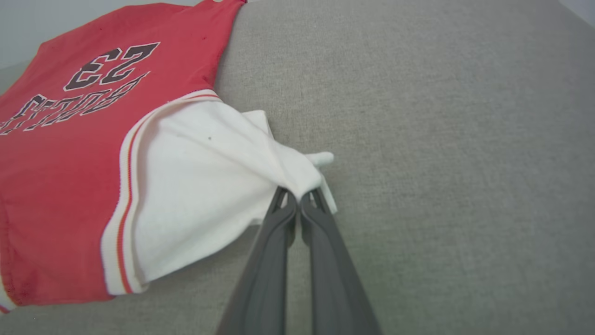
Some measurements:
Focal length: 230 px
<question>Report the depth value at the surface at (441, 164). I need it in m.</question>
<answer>0.149</answer>
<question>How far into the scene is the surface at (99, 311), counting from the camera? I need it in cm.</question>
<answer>13.7</answer>
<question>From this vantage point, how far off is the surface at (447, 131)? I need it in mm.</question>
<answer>160</answer>
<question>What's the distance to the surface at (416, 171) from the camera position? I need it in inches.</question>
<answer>5.9</answer>
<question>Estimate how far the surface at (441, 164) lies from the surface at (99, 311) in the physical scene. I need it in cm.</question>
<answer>24.1</answer>
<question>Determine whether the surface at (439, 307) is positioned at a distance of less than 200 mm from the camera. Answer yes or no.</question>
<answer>yes</answer>
